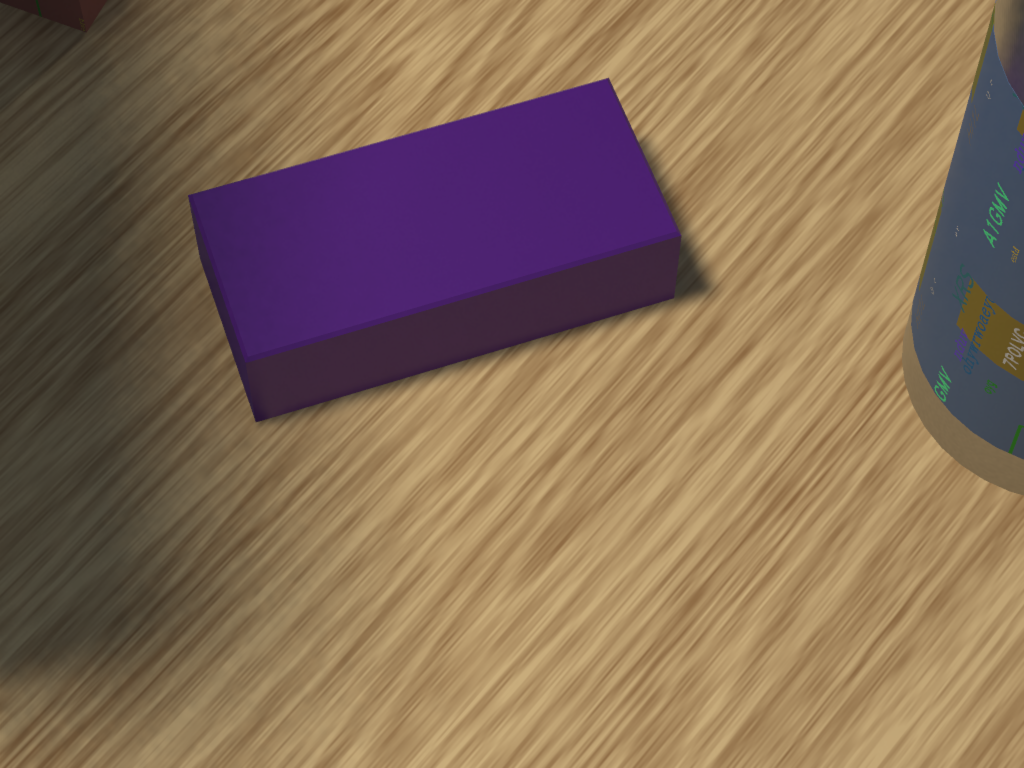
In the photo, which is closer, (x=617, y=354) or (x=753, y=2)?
(x=617, y=354)

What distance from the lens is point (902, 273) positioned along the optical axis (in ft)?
1.85

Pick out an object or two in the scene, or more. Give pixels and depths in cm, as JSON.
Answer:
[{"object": "block", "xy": [435, 247], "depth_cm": 53.5}]

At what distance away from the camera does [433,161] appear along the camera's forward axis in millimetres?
546

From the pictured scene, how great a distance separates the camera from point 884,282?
0.56 meters

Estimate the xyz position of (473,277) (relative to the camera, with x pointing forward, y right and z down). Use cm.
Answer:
(53.1, -0.8, -2.3)

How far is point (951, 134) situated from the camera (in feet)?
1.92

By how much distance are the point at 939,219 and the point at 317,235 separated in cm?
13.4

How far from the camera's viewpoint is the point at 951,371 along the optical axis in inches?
20.43

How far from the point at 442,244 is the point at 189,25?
4.21 inches

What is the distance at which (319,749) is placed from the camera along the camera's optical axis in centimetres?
50.5

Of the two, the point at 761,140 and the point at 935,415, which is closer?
the point at 935,415

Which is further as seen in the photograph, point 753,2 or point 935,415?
point 753,2

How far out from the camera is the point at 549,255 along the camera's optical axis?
1.751 feet

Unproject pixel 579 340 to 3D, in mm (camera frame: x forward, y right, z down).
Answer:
(555, 15, -10)

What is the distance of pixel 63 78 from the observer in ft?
1.94

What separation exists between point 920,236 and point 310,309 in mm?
146

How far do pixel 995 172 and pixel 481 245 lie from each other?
12.2 cm
